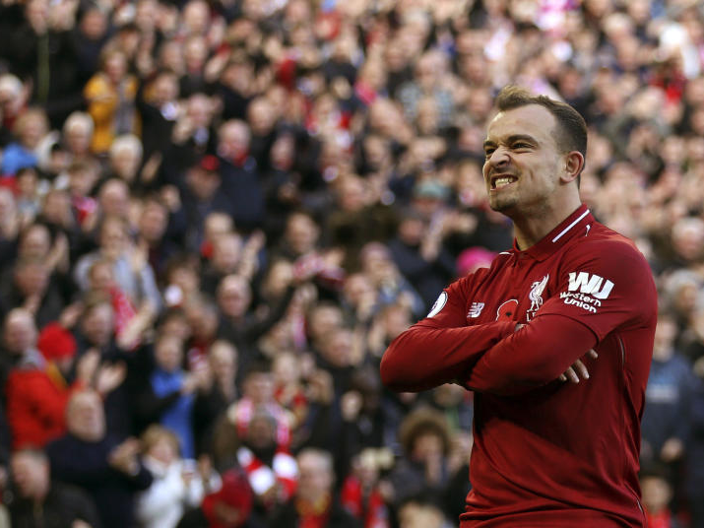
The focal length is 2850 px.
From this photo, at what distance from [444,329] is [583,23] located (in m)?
27.5

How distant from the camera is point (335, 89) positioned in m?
27.2

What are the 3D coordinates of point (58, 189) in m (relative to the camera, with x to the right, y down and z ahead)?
(-1.98, -0.50, 19.24)

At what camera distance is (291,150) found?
2436 cm

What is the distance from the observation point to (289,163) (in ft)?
79.8

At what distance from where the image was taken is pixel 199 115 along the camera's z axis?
23.2 m

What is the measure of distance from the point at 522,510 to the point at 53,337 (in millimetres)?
10159

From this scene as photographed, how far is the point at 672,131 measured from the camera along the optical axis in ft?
102

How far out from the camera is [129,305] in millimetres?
18960

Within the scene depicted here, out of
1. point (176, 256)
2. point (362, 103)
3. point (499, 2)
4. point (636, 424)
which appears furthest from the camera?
point (499, 2)

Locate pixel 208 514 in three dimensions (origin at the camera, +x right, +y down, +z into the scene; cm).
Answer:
(-82, 142, 1618)

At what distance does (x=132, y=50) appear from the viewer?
23211 millimetres

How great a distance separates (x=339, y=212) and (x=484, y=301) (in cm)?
1471

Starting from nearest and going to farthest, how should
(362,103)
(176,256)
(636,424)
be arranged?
(636,424)
(176,256)
(362,103)

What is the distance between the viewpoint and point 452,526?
17263 millimetres

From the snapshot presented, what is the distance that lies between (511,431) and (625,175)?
19.7 metres

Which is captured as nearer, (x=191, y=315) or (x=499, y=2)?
(x=191, y=315)

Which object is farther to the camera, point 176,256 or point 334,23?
point 334,23

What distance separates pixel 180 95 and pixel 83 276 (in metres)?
5.40

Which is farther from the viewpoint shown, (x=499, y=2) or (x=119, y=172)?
(x=499, y=2)

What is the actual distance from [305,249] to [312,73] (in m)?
5.25

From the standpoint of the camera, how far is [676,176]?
1113 inches

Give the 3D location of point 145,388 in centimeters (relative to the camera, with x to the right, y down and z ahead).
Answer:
(-129, 78, 1772)
